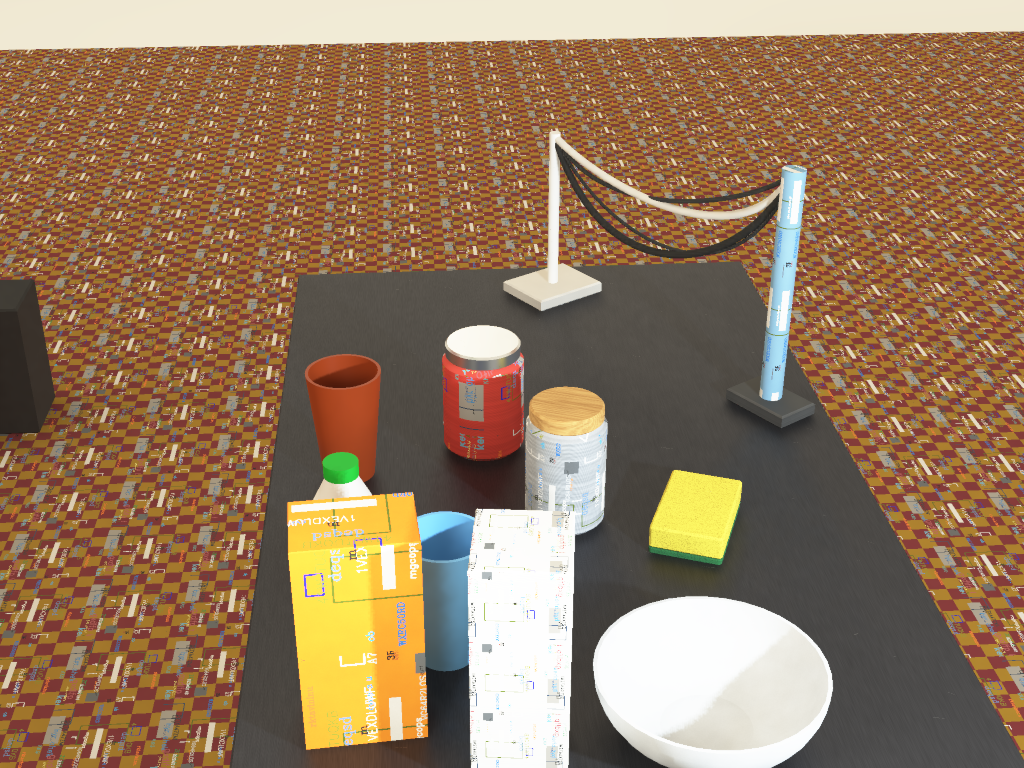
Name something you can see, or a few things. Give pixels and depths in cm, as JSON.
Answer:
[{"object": "sponge", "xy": [695, 517], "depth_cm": 124.9}]

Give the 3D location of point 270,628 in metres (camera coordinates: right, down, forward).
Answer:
(-0.204, 0.206, 1.153)

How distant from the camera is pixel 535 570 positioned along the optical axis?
898 mm

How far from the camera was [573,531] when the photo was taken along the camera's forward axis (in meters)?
0.937

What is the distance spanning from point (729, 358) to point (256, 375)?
1.610 metres

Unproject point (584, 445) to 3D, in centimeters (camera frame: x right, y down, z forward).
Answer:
(6.5, 5.5, 122.2)

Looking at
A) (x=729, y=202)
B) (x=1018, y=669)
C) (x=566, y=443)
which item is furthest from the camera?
(x=729, y=202)

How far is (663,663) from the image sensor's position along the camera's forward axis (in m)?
1.089

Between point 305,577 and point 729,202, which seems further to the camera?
point 729,202

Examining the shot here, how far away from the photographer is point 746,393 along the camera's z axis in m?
1.484

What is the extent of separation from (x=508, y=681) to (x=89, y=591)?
154.2 cm

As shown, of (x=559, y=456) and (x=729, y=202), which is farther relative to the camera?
(x=729, y=202)

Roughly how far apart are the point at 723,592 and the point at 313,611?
1.312 feet

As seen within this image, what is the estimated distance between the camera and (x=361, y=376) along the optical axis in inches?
53.19

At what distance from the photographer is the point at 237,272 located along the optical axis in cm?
346.7

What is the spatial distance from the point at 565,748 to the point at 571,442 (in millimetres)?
325

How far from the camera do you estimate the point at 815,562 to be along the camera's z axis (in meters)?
1.237

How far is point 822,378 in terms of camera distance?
2975 mm
